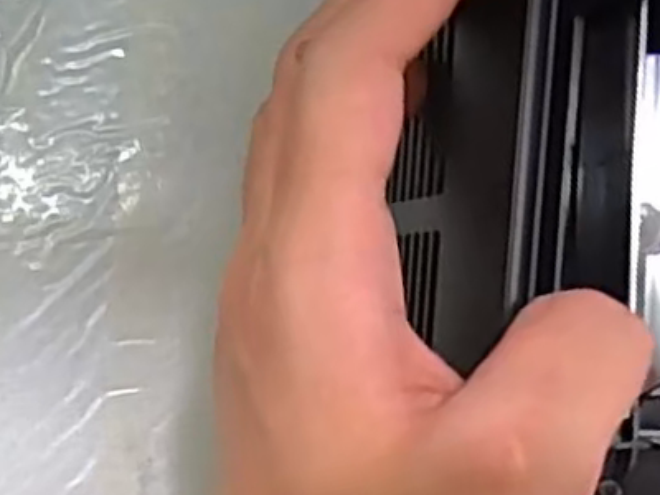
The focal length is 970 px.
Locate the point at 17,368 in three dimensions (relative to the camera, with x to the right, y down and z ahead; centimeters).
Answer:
(-9.1, 3.5, 27.1)

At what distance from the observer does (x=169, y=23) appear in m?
0.286

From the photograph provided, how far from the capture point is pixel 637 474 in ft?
0.708

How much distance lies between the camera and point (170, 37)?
0.287m

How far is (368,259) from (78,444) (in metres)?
0.150

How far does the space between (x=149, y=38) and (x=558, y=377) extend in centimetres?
17.6

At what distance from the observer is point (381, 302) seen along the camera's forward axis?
15.9cm

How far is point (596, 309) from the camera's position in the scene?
16.5 cm

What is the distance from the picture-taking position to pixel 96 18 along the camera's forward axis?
11.04 inches

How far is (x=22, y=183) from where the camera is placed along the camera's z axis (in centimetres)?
27.4

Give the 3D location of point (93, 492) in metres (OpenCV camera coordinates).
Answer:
(-0.069, 0.072, 0.275)

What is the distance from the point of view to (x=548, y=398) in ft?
0.502

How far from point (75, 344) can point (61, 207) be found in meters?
0.041

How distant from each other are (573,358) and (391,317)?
2.8 cm

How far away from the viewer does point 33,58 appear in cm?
27.6

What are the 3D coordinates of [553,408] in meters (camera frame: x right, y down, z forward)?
(0.032, 0.024, 0.152)

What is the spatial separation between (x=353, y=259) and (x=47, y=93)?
15.3 centimetres
